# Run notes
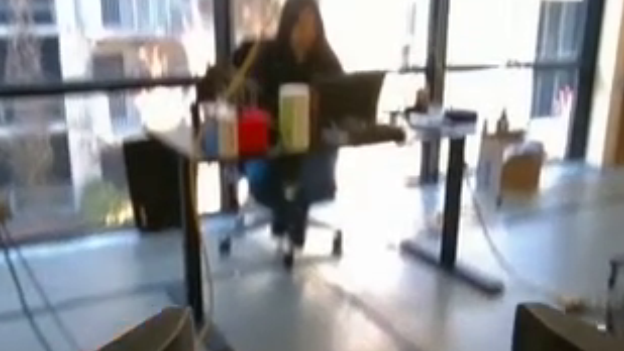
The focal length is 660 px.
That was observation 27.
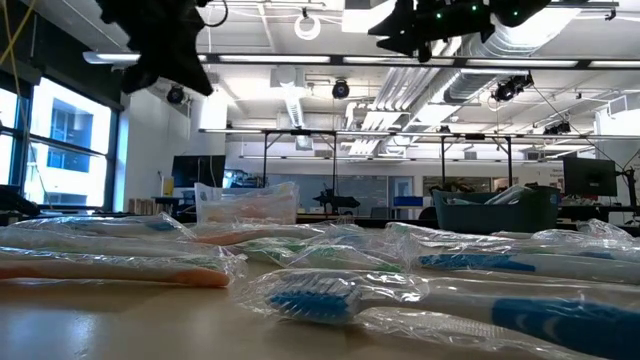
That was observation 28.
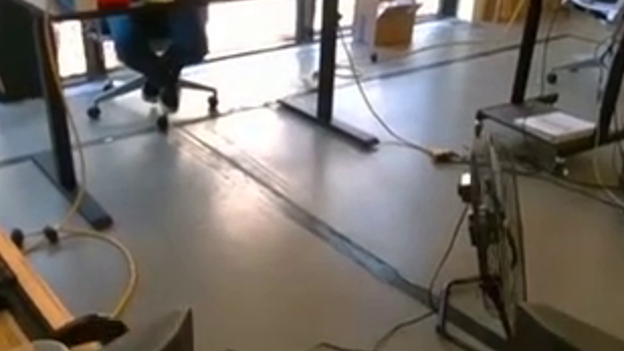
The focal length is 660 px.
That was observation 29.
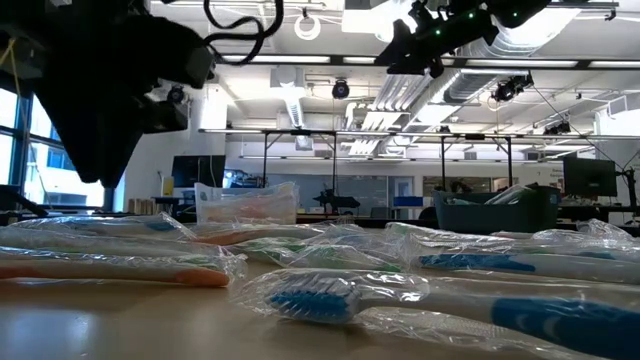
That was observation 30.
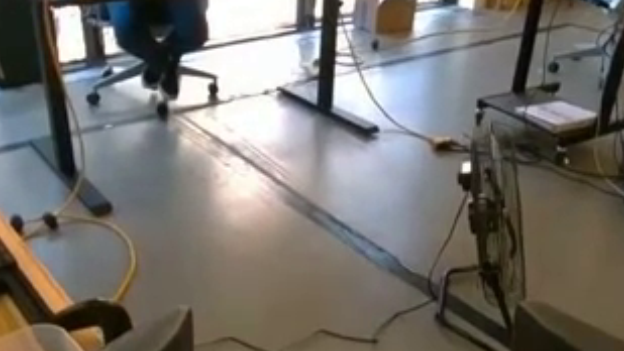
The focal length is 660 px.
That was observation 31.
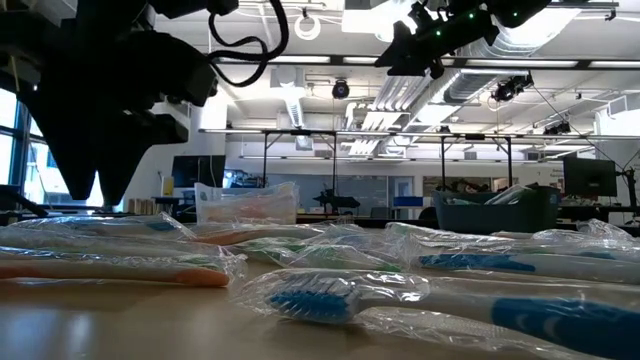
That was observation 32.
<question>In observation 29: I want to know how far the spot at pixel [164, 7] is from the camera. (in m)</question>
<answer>2.33 meters</answer>
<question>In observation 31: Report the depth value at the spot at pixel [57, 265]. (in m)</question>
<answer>2.13 meters</answer>
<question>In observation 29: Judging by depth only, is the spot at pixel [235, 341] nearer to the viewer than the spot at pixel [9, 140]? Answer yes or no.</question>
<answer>Yes</answer>
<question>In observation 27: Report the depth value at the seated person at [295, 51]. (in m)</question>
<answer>3.21 meters</answer>
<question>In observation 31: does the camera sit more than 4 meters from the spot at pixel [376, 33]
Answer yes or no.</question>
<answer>Yes</answer>
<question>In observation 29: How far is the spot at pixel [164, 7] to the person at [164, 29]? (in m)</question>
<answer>0.47 meters</answer>
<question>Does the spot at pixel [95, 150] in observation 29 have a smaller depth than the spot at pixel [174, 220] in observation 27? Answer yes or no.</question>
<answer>Yes</answer>
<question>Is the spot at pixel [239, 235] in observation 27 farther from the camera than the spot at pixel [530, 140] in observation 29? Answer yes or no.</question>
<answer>Yes</answer>
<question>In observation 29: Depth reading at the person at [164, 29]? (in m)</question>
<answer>2.79 meters</answer>
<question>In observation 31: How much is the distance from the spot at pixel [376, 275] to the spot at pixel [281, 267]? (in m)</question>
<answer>0.32 meters</answer>
